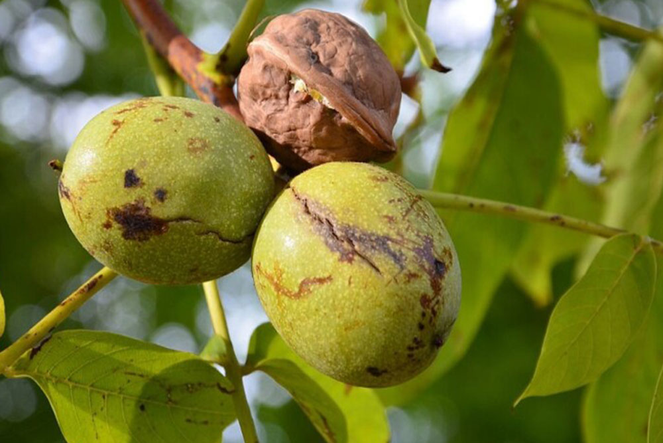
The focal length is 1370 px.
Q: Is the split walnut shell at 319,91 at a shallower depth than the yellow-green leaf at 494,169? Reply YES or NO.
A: YES
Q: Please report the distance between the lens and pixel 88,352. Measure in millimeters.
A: 297
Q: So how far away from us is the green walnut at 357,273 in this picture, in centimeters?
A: 27
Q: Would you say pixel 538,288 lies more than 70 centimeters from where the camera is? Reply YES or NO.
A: NO
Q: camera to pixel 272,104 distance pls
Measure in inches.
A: 12
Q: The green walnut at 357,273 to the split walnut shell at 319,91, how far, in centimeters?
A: 5
